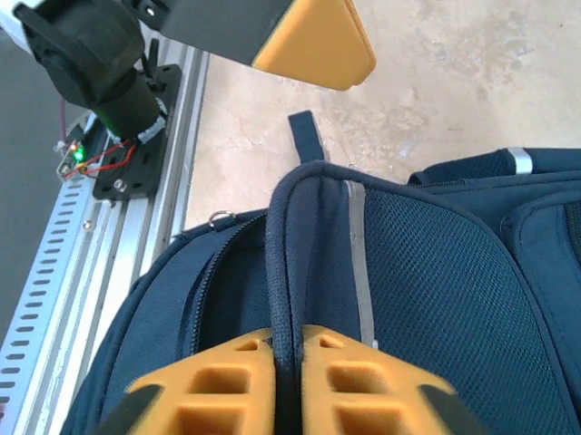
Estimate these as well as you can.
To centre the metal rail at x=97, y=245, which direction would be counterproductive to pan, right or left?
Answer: right
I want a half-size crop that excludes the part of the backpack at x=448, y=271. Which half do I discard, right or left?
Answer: right
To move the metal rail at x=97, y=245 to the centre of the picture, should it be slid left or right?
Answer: right
